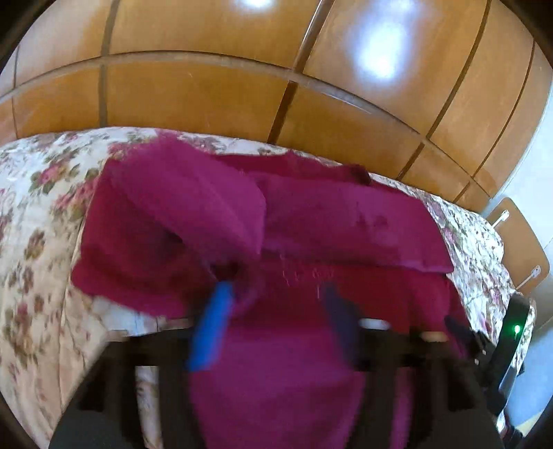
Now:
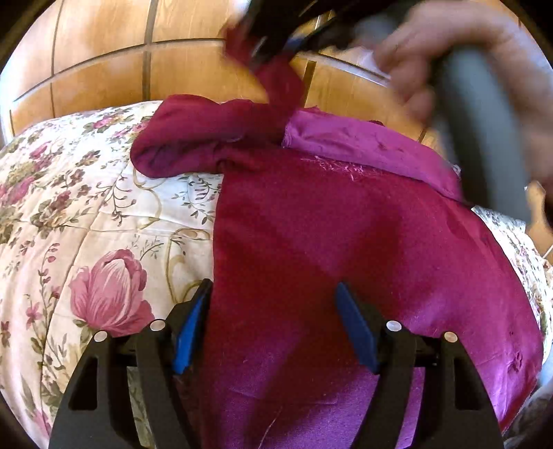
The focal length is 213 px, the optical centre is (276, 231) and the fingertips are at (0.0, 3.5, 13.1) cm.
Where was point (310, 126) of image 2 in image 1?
[281, 206]
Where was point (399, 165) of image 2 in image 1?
[376, 255]
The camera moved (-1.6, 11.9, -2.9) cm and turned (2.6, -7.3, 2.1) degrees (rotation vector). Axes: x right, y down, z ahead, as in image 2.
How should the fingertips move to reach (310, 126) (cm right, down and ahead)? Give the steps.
Same point in image 1: (281, 206)
Lens distortion: too large to triangulate
Depth ≈ 24.6 cm
Right of the camera ≈ 4.3 cm
Down from the camera ≈ -13.4 cm
From the fingertips = (right, down, depth) - fingertips = (4.3, -13.4, 24.6) - (0.0, 3.5, 13.1) = (4.3, -16.9, 11.5) cm
Between the fingers? no
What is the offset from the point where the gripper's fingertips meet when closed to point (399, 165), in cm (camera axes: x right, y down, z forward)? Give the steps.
Same point in image 1: (376, 255)
Lens distortion: too large to triangulate
Depth ≈ 23.5 cm
Right of the camera ≈ 16.0 cm
Down from the camera ≈ -8.5 cm
From the fingertips = (right, down, depth) - fingertips = (16.0, -8.5, 23.5) - (0.0, 3.5, 13.1) = (16.0, -12.0, 10.4) cm
Between the fingers? no
